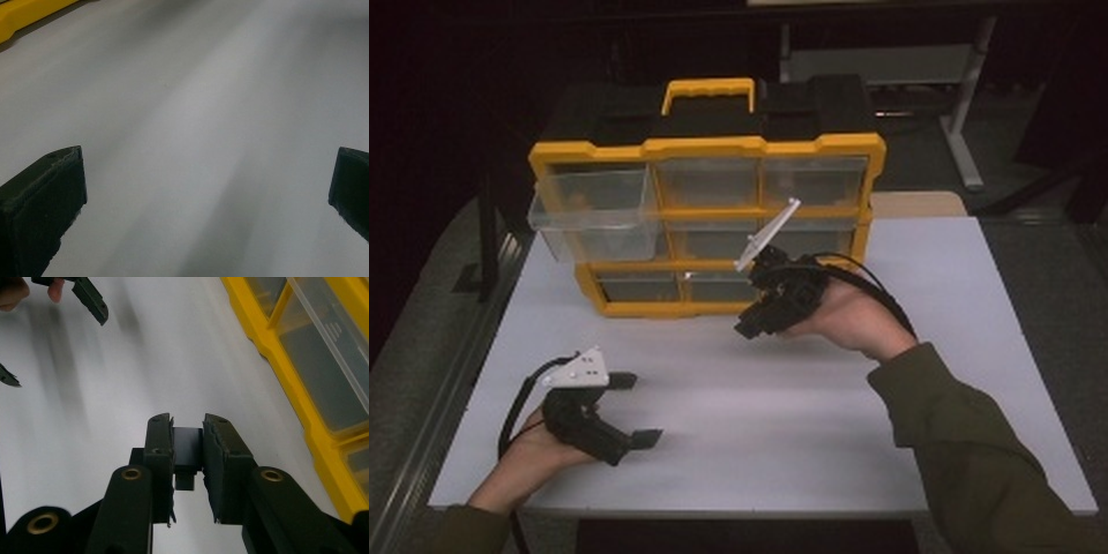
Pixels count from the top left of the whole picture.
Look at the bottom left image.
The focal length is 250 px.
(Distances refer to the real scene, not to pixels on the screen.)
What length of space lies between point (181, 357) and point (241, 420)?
0.09 m

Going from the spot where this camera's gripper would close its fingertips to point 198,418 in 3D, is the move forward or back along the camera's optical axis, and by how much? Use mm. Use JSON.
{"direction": "forward", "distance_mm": 137}

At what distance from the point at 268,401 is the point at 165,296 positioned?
0.17m

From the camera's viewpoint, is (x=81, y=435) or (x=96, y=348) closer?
(x=81, y=435)

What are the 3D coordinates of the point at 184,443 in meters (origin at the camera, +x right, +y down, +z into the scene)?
(0.000, 0.011, 0.094)

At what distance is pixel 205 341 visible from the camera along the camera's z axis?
27.7 centimetres

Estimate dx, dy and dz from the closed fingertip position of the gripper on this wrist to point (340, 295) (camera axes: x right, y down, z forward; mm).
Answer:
(92, -77, 41)

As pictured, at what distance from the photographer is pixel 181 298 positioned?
29.4 centimetres

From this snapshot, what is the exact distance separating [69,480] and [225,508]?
0.658 ft

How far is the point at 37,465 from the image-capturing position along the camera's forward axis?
23.5 cm

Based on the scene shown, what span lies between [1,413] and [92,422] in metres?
0.10

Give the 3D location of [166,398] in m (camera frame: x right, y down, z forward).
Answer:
(-0.019, -0.017, 0.256)

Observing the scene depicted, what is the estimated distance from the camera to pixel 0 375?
0.604ft

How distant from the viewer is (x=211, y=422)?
0.10 metres

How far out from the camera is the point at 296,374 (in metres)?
0.23

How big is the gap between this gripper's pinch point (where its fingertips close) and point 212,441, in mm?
30

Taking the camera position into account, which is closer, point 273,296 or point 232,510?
point 232,510

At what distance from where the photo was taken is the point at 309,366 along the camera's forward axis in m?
0.21

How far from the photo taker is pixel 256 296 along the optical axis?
0.26m

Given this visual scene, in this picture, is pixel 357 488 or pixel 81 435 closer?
pixel 357 488

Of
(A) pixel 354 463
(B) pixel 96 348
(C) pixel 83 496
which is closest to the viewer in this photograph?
(A) pixel 354 463

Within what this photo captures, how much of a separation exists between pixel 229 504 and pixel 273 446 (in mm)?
180

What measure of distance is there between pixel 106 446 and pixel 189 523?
0.346ft

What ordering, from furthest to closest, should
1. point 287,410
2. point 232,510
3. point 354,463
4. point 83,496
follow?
1. point 287,410
2. point 83,496
3. point 354,463
4. point 232,510

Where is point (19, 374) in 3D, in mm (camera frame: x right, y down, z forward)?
(-185, -46, 264)

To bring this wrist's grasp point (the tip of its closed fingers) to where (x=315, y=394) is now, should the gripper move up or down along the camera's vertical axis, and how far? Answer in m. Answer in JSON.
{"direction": "up", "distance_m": 0.024}

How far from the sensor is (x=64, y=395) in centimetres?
25.7
